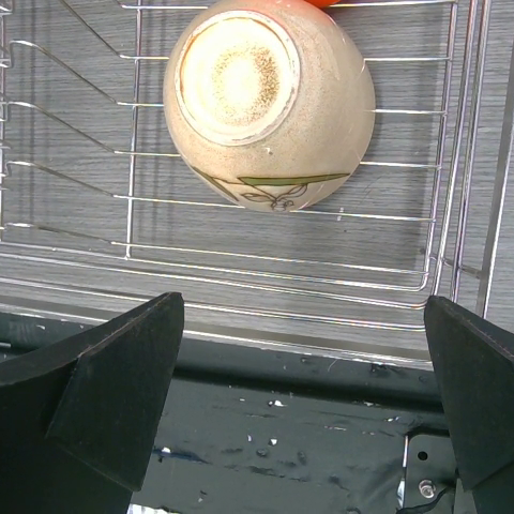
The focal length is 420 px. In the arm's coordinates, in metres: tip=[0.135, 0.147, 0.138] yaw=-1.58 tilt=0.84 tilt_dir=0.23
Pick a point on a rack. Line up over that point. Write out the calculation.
Rack: at (90, 220)
Where the gripper would land: (356, 273)
Error right in the image ≈ -0.200 m
Error up in the image ≈ 0.035 m
Image right, in the arm's axes = (cos(yaw), sin(yaw)) = (cos(-1.58), sin(-1.58)) = (-0.009, -1.000)
Image up, in the arm's axes = (-sin(yaw), cos(yaw)) = (1.000, -0.009)
Move = error right × image right + error up × image up = -0.200 × (-0.009, -1.000) + 0.035 × (1.000, -0.009) = (0.037, 0.200) m
Goal = tip + move = (0.135, 0.147) + (0.037, 0.200) = (0.172, 0.347) m
Distance to move = √(0.037² + 0.200²) = 0.203 m
Lined up before moving (within 0.02 m)? 0.203 ≥ 0.02, so no
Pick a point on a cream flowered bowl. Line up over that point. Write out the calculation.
Cream flowered bowl: at (269, 95)
Where the gripper would land: (356, 273)
Error right in the image ≈ -0.026 m
Error up in the image ≈ 0.087 m
Image right, in the arm's axes = (cos(yaw), sin(yaw)) = (cos(-1.58), sin(-1.58)) = (-0.009, -1.000)
Image up, in the arm's axes = (-sin(yaw), cos(yaw)) = (1.000, -0.009)
Move = error right × image right + error up × image up = -0.026 × (-0.009, -1.000) + 0.087 × (1.000, -0.009) = (0.087, 0.025) m
Goal = tip + move = (0.135, 0.147) + (0.087, 0.025) = (0.222, 0.172) m
Distance to move = √(0.087² + 0.025²) = 0.091 m
Lined up before moving (within 0.02 m)? 0.091 ≥ 0.02, so no
